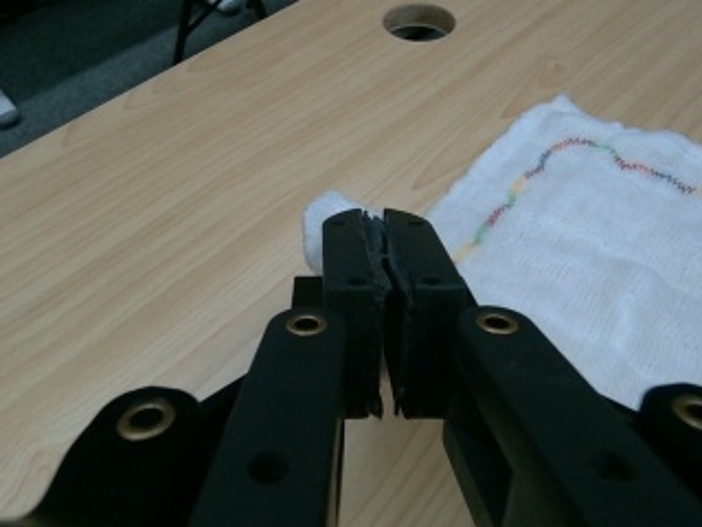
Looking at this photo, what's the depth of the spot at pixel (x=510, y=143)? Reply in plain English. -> About 25.7 cm from the camera.
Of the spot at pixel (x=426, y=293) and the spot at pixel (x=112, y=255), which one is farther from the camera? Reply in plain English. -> The spot at pixel (x=112, y=255), I'd say.
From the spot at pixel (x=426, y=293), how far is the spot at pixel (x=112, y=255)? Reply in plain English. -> 18.3 cm
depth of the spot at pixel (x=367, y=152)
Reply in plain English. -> I'd say 25.5 cm.
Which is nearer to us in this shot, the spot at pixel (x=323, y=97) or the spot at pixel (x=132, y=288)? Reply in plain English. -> Pretty sure it's the spot at pixel (x=132, y=288).
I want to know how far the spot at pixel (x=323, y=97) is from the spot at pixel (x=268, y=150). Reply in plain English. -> About 5.3 cm, straight-line.
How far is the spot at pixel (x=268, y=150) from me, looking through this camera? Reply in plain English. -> Roughly 25.8 cm.
